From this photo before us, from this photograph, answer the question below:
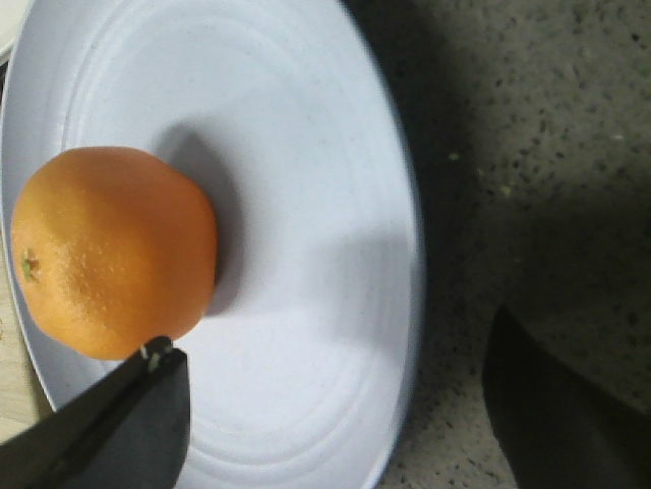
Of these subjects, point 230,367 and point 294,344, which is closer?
point 294,344

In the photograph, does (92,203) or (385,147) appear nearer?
(385,147)

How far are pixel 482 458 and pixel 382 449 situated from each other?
35mm

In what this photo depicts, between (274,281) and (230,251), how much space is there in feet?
0.078

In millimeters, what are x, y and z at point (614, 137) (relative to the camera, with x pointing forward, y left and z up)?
(116, -67, 22)

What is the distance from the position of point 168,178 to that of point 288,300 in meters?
0.059

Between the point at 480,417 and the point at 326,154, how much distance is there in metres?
0.089

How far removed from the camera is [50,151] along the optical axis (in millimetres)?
240

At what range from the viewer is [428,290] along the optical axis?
0.147 meters

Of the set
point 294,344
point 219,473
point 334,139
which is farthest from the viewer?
point 219,473

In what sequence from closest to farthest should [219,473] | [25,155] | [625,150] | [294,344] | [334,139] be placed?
[625,150]
[334,139]
[294,344]
[219,473]
[25,155]

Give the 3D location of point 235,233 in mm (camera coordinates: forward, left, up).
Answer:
(190, 33, 0)

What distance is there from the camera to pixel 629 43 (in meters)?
0.112

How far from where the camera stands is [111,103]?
0.221 metres

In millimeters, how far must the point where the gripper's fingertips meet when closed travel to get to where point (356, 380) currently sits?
41

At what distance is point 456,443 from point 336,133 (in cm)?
9.7

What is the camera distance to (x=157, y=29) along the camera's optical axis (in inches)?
7.57

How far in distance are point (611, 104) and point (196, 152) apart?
142mm

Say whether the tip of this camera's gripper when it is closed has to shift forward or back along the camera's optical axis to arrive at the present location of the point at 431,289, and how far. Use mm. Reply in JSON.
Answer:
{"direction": "forward", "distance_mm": 30}

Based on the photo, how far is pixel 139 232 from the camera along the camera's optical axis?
0.506ft

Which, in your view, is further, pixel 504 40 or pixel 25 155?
pixel 25 155

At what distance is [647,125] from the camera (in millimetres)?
112

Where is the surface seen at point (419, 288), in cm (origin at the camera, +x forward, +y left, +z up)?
(11.6, -2.3, -1.3)

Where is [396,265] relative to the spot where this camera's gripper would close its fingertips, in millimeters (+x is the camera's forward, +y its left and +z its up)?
(16, -17, 23)

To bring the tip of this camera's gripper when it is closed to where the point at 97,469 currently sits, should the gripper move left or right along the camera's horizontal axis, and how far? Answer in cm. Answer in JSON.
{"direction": "left", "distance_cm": 3.7}

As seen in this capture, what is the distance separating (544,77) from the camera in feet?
0.404

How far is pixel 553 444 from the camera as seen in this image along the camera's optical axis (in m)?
0.084
